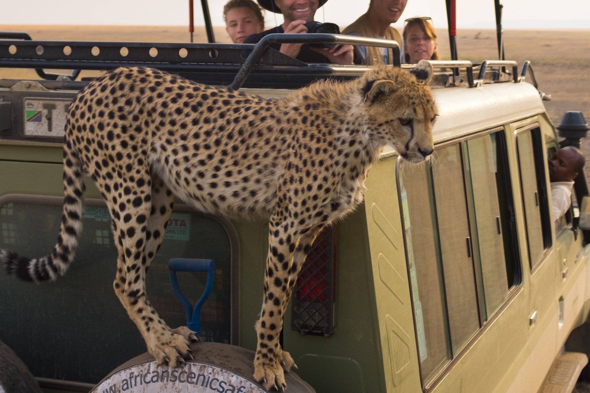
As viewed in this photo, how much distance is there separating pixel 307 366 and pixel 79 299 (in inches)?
30.0

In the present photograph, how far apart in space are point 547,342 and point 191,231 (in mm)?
2520

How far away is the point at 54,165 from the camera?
2.57 m

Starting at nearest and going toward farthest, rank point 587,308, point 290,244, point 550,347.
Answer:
point 290,244
point 550,347
point 587,308

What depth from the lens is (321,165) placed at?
215 centimetres

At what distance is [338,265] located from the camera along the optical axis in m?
2.22

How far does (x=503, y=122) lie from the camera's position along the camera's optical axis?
3.76 metres

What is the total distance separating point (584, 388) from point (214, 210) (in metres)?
4.25

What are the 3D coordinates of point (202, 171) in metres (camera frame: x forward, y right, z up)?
(2.23, -0.24, 0.06)

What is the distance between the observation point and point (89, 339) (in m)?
2.61

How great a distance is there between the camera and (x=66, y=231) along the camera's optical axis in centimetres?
243

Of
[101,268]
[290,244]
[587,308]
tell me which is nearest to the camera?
[290,244]

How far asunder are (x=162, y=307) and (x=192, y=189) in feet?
1.46

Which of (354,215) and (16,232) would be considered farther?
(16,232)

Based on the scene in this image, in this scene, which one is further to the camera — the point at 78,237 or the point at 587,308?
the point at 587,308

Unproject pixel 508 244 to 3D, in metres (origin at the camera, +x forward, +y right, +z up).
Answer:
(3.70, 0.92, -0.21)

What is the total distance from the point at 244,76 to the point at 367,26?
9.29 feet

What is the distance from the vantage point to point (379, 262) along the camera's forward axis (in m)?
2.23

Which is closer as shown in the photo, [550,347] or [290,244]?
[290,244]

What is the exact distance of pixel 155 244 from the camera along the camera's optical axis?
92.7 inches

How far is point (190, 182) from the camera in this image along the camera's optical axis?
225cm

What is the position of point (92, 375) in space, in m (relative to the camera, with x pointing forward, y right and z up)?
(2.63, -0.60, -0.53)

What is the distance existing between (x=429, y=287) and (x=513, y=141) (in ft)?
4.90
